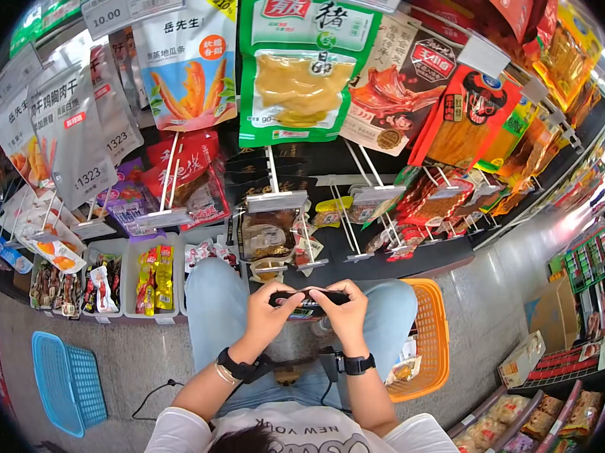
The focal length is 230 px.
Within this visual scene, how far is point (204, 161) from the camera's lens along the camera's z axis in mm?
418

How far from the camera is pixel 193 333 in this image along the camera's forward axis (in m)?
0.455

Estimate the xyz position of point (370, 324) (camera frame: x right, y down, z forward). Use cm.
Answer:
(15.3, 22.3, 47.8)

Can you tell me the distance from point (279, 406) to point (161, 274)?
0.639 m

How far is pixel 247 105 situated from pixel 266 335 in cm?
34.0

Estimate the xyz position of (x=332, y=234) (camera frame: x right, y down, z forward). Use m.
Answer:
(0.134, 0.036, 1.025)

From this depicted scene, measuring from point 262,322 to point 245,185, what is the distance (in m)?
0.224

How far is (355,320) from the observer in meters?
0.366

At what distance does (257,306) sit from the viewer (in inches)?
13.89

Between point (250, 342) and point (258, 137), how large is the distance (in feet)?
1.020

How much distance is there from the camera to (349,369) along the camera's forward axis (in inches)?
13.69

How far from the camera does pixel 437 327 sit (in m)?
0.717

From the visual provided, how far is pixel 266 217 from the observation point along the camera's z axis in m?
0.417

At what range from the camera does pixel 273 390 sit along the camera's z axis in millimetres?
433

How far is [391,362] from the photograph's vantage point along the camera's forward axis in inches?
17.41

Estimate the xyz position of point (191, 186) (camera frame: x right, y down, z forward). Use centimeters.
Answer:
(-22.4, -8.1, 43.0)

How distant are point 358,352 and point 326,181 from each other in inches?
21.49

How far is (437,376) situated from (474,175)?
708mm
